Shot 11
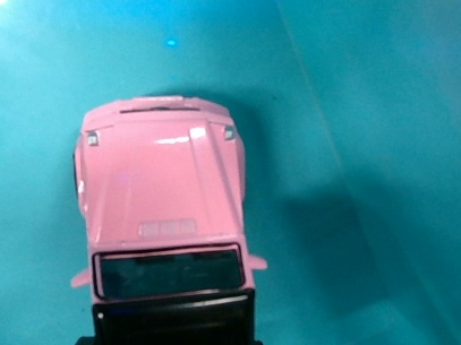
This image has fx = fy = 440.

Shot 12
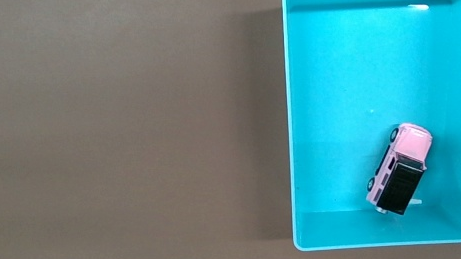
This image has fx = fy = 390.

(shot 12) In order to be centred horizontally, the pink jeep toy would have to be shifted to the left.
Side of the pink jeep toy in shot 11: left.
